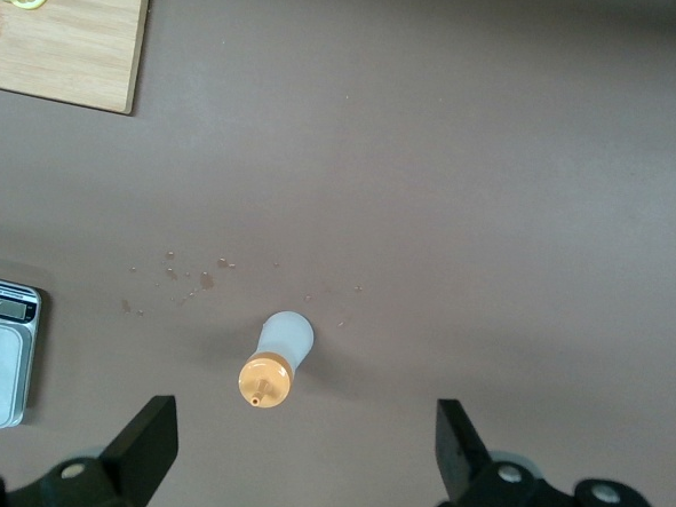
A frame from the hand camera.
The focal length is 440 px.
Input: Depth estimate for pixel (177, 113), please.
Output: Pixel (177, 113) sits about 58.1 cm away.
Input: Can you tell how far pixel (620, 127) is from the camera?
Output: The camera is 55.6 cm from pixel (620, 127).
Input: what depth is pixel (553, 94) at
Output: 55.5 cm from the camera.
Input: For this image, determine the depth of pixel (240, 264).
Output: That's 60.1 cm.
